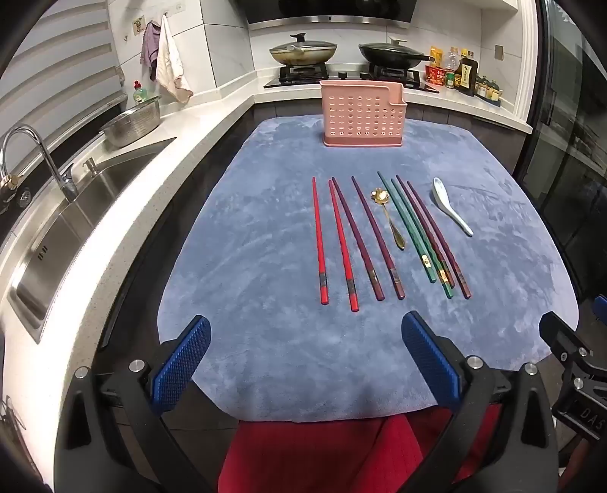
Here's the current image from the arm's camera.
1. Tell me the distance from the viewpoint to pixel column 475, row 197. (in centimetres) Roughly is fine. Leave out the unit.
35
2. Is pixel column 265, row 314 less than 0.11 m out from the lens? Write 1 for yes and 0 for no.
0
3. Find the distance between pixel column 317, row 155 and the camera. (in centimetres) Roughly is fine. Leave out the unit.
47
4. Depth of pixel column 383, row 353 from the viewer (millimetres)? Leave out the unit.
212
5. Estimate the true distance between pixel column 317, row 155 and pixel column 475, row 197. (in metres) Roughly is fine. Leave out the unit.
0.33
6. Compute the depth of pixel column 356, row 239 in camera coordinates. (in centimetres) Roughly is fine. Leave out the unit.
31
